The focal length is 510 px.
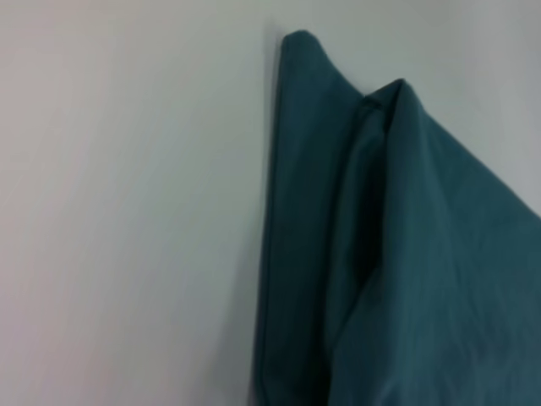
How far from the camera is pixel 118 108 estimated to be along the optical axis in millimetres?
195

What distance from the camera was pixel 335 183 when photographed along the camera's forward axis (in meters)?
0.263

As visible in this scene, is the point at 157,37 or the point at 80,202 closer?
the point at 80,202

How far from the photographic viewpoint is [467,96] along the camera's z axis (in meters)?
0.485

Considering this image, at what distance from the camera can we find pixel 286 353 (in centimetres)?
21.2

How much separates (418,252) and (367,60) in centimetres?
16.2

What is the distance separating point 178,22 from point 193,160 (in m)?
0.068

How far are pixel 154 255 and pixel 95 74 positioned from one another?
0.233ft

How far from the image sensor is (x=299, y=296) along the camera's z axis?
8.87 inches

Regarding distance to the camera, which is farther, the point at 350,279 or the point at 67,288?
the point at 350,279

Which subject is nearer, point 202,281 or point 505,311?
point 202,281

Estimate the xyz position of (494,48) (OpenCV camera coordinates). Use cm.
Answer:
(26.8, -18.4, 60.7)

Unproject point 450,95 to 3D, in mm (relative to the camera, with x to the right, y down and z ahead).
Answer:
(161, -97, 452)

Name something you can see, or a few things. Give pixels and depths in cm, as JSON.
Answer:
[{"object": "table", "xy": [128, 212], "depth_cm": 18.3}]

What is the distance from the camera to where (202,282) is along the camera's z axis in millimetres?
197

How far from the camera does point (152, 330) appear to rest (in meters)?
0.175

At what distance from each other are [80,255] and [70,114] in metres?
0.050

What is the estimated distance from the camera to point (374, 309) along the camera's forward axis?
0.745 feet
